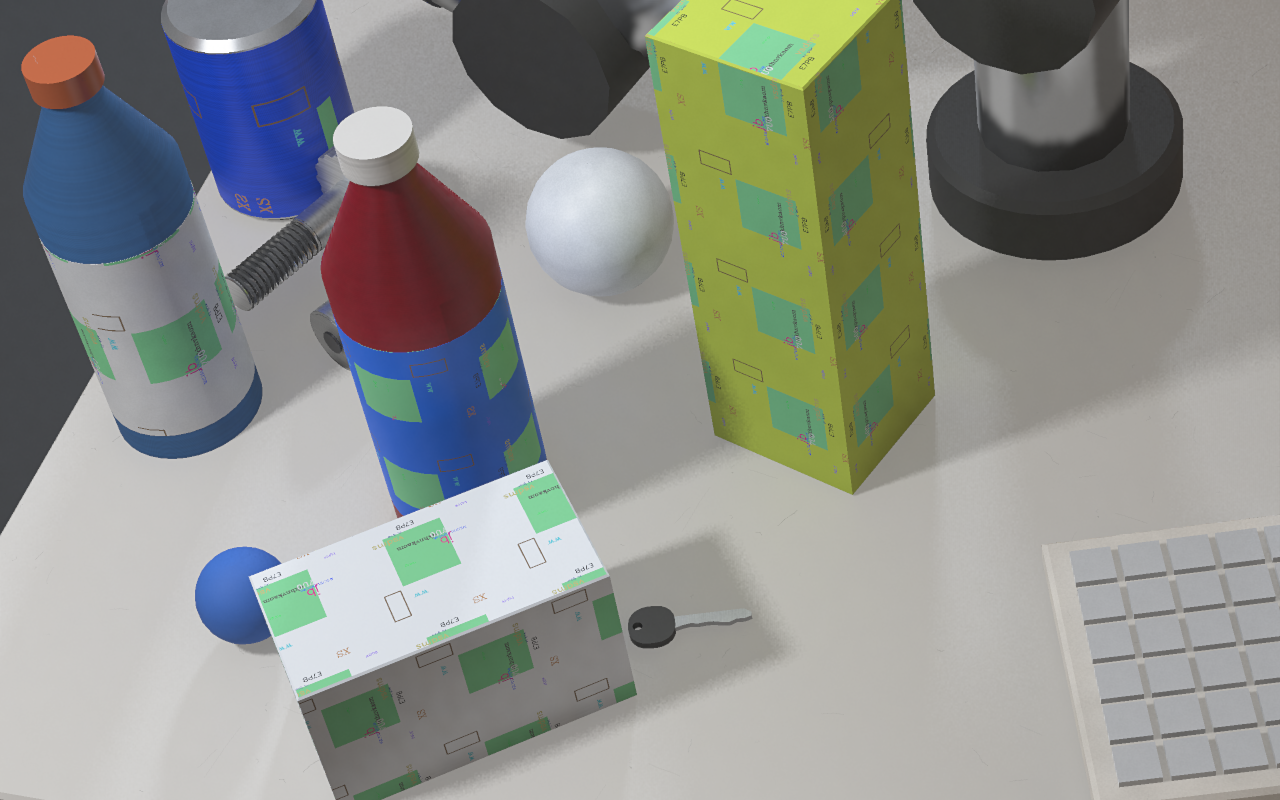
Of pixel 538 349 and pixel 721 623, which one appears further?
pixel 538 349

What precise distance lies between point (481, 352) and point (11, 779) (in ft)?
0.837

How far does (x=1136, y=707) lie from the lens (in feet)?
3.156

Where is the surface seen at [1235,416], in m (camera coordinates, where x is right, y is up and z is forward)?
(0.247, -0.007, 1.077)

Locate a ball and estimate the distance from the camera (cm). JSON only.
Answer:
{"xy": [599, 221], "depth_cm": 113.3}

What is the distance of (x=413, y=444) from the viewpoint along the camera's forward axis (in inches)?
40.81

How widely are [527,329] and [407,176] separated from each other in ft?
0.705

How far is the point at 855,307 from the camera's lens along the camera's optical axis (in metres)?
1.016

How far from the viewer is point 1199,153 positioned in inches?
46.90

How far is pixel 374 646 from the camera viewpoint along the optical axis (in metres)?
0.959

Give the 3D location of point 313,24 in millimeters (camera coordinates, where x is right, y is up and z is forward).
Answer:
(-150, 172, 1189)

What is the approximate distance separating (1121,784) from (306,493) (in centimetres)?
37.9

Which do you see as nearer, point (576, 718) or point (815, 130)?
point (815, 130)

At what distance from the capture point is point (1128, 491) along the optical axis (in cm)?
105.7

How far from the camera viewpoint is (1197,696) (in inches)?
38.00

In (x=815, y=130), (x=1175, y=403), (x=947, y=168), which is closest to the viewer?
(x=815, y=130)

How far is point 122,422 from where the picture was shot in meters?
1.143

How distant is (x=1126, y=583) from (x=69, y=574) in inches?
17.49
